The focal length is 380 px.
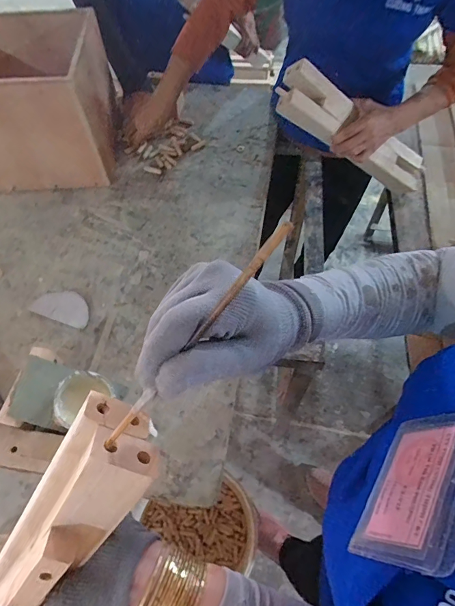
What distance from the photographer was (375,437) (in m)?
0.340

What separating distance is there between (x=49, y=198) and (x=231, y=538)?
3.205 feet

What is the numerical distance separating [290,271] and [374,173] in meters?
0.582

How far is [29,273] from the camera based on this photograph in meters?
0.745

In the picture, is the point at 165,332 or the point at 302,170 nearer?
the point at 165,332

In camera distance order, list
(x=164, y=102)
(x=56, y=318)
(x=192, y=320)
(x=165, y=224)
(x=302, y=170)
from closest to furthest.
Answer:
(x=192, y=320) < (x=56, y=318) < (x=165, y=224) < (x=164, y=102) < (x=302, y=170)

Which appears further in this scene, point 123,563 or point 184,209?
point 184,209

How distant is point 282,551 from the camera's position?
1070mm

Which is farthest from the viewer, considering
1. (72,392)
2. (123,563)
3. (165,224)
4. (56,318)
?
(165,224)

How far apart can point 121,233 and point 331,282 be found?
22.52 inches

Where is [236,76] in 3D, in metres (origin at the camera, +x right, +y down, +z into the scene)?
(0.041, -1.003, 1.687)

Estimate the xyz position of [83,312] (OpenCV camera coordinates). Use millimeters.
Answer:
(-258, 16, 682)

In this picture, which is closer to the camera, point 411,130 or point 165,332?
point 165,332

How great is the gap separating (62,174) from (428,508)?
0.864m

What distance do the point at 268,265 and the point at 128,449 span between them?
5.150ft

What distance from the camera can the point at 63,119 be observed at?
703 millimetres

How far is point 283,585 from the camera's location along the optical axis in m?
1.101

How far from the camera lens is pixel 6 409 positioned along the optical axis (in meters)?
0.554

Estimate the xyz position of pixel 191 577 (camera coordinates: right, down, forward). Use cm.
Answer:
(-2.7, 20.6, 28.6)

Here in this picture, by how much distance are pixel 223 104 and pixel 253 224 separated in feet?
1.380

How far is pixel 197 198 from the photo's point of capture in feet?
2.736

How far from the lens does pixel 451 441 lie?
23.3cm

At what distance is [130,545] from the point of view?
28.7 centimetres
